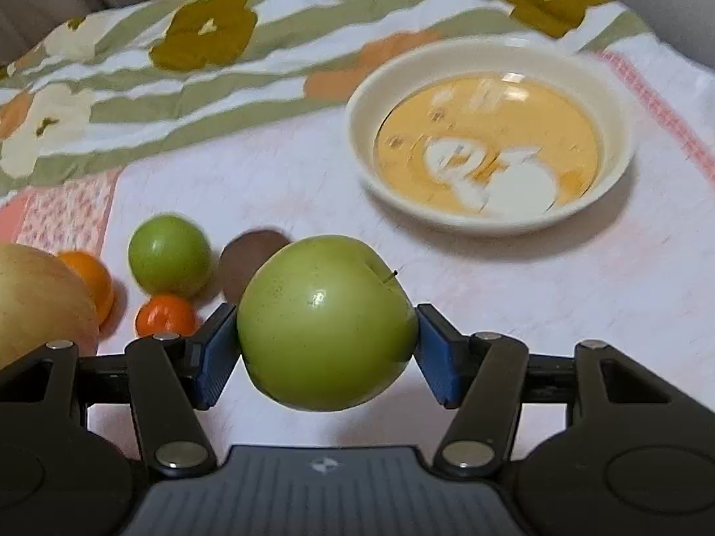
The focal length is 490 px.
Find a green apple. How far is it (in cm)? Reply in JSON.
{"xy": [326, 322], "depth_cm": 11.4}
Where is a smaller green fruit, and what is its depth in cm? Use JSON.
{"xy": [170, 254], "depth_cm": 27.3}
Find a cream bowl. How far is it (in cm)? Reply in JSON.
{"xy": [617, 123], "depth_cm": 28.1}
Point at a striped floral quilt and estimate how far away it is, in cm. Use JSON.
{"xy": [251, 12], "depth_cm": 89.7}
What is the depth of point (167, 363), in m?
0.086
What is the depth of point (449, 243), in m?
0.281
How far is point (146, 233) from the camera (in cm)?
28.0
